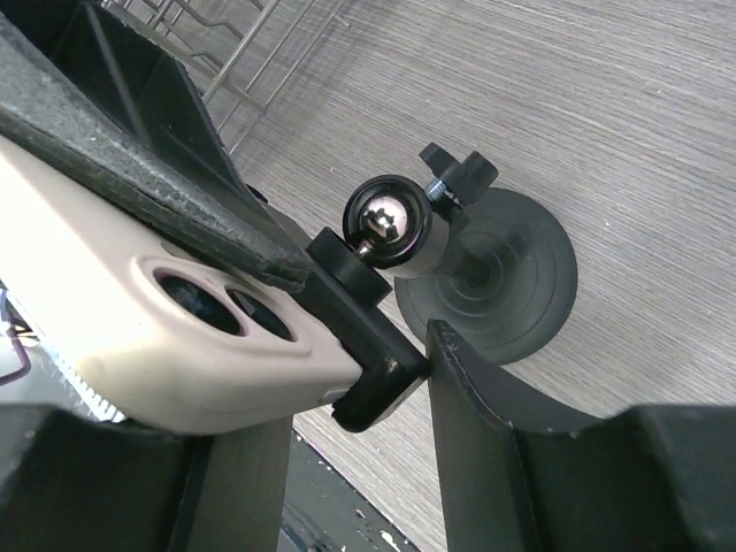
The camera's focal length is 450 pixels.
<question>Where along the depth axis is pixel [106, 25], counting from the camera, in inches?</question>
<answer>About 4.1 in</answer>
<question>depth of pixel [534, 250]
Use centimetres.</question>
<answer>About 27.0 cm</answer>
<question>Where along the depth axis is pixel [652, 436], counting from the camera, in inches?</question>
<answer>About 1.4 in</answer>
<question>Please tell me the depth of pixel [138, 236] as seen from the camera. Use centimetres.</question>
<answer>About 7.2 cm</answer>
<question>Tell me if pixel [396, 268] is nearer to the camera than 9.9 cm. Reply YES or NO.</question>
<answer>NO</answer>
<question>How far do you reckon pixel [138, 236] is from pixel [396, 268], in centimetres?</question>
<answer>About 9.0 cm</answer>
